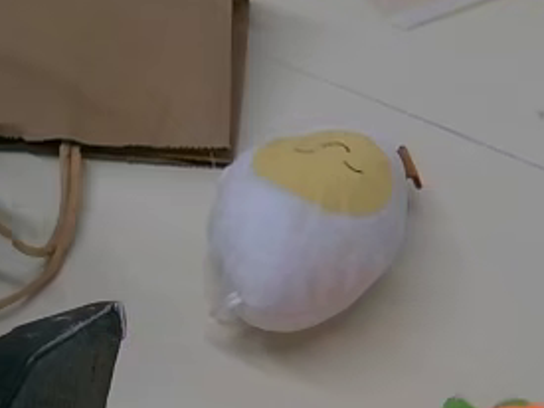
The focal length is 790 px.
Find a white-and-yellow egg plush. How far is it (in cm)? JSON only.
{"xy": [309, 218], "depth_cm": 24.1}
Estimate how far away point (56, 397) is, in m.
0.08
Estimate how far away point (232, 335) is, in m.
0.26
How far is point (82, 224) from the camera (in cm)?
28.8
